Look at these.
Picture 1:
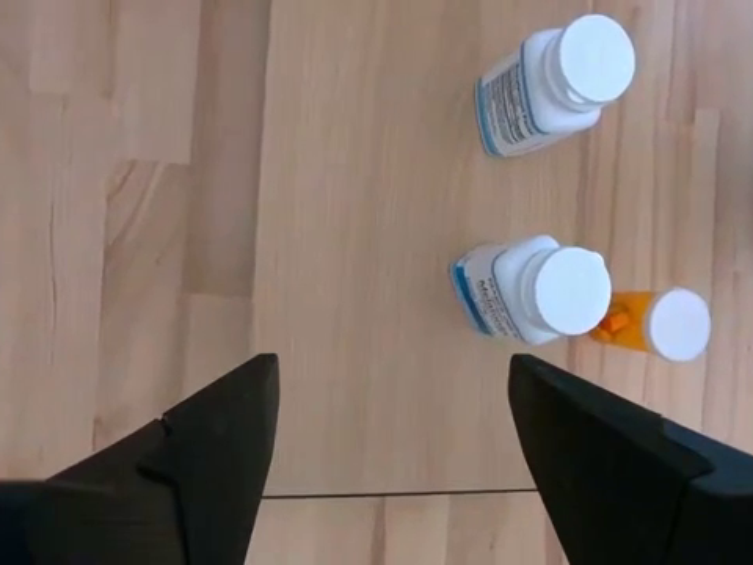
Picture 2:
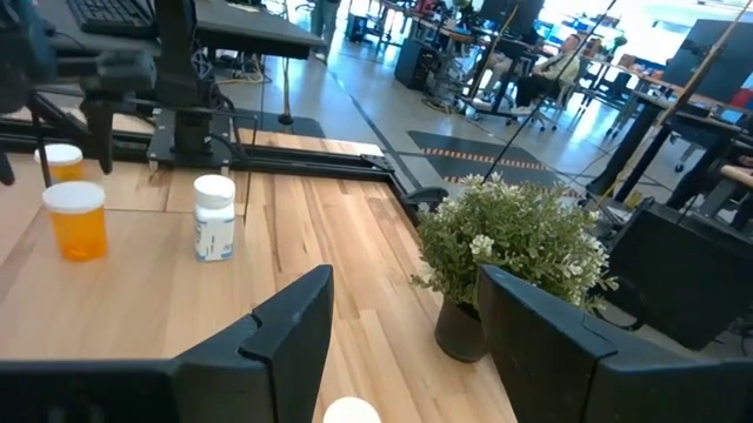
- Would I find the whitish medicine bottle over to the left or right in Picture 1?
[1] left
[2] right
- 2
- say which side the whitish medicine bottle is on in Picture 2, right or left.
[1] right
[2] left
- 2
